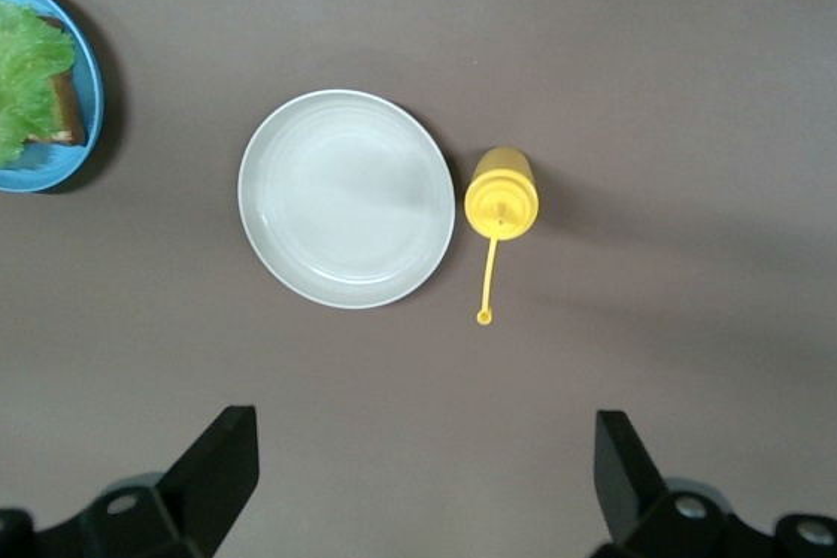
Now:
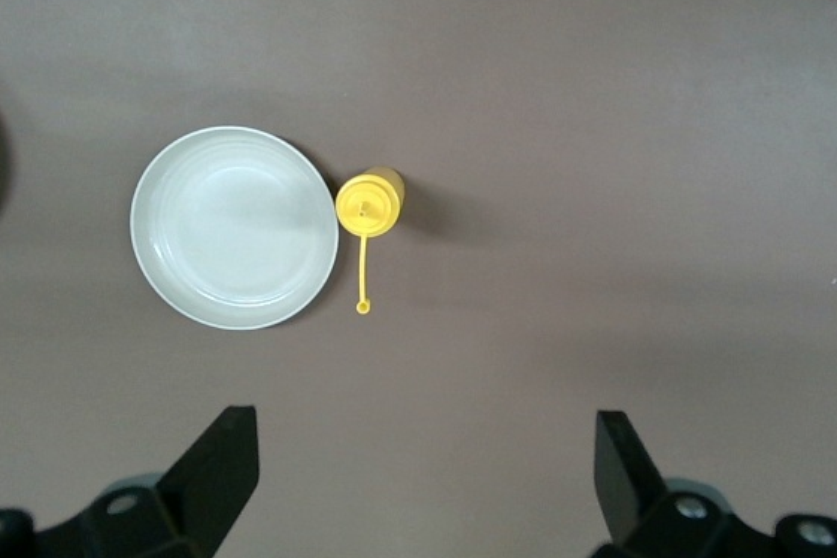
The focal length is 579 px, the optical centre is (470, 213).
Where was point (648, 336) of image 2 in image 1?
[791, 367]
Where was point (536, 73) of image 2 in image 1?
[702, 53]
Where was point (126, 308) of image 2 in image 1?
[229, 269]
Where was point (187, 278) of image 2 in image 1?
[291, 246]
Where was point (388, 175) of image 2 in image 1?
[520, 164]
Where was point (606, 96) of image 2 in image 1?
[784, 86]
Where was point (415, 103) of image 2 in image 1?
[554, 78]
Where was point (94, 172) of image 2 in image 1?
[205, 126]
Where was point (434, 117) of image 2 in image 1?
[575, 95]
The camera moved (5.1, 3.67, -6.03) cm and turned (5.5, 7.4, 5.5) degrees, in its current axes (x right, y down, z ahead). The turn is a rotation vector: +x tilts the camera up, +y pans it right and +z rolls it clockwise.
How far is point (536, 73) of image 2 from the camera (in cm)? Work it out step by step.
Same point in image 1: (702, 53)
Lens distortion: small
With the camera's turn undone = (702, 53) rotated by (-5.5, -7.4, -5.5) degrees = (602, 100)
Parallax in x = 602 − 536 = 66 px
Pixels from centre = 602 − 470 = 132 px
Depth = (focal length × move right − pixels from centre × move ahead) / parallax = (579 × 5.1 − 132 × (-6.03)) / 66 = (2952.9 − (-795.96)) / 66 = 3748.86 / 66 = 56.8 cm
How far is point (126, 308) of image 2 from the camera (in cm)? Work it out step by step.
Same point in image 1: (229, 269)
Lens distortion: small
With the camera's turn undone = (229, 269) rotated by (-5.5, -7.4, -5.5) degrees = (141, 360)
Parallax in y = 360 − 308 = 52 px
Pixels from centre = 360 − 213 = 147 px
Depth = (focal length × move down − pixels from centre × move ahead) / parallax = (579 × 3.67 − 147 × (-6.03)) / 52 = (2124.93 − (-886.41)) / 52 = 3011.34 / 52 = 57.9 cm
